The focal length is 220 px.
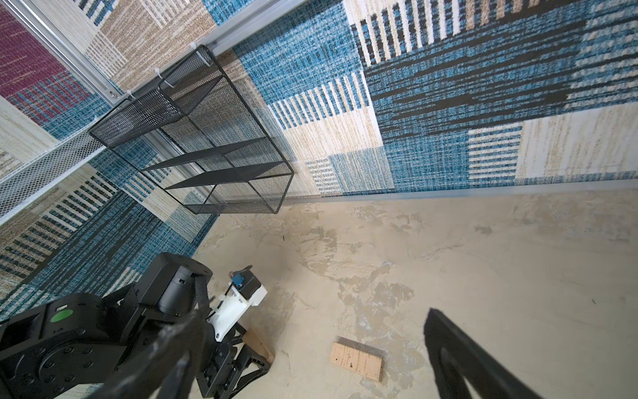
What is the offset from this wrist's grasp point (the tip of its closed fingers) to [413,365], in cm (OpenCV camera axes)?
(13.1, 15.8, 20.2)

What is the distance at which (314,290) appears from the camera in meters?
0.431

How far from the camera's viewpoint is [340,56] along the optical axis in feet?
1.198

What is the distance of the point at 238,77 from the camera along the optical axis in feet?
1.494

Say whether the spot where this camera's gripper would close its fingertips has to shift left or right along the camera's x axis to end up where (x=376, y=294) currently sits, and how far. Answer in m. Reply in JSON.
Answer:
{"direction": "right", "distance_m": 0.103}

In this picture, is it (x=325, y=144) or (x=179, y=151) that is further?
(x=179, y=151)

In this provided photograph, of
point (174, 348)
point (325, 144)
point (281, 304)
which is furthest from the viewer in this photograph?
point (325, 144)

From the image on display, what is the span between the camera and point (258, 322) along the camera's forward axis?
442mm

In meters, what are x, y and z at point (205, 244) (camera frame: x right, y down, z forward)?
(-0.343, 0.139, 0.702)

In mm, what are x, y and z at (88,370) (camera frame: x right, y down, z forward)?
(-212, 151, 209)

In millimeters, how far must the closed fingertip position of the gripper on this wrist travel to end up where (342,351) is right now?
289

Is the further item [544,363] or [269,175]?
[269,175]

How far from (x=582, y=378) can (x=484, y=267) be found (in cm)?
13.0

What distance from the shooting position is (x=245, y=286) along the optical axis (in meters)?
0.344

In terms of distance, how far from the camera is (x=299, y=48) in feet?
1.236

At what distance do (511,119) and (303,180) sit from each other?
43.2 centimetres

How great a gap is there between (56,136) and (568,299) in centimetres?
96.4

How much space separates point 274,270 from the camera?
1.664 feet

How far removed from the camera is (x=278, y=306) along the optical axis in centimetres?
44.4

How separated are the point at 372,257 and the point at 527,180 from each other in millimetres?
303

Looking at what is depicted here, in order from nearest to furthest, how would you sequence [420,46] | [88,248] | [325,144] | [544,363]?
[544,363] < [420,46] < [325,144] < [88,248]

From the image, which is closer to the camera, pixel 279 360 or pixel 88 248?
pixel 279 360

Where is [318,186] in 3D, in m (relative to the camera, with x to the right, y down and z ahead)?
(0.008, -0.026, 0.603)

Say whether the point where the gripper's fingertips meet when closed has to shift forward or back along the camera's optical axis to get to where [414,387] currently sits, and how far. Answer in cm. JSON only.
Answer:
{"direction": "forward", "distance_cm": 18.8}

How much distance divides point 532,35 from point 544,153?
18.0cm

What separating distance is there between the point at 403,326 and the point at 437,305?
57mm

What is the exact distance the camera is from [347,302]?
0.389 metres
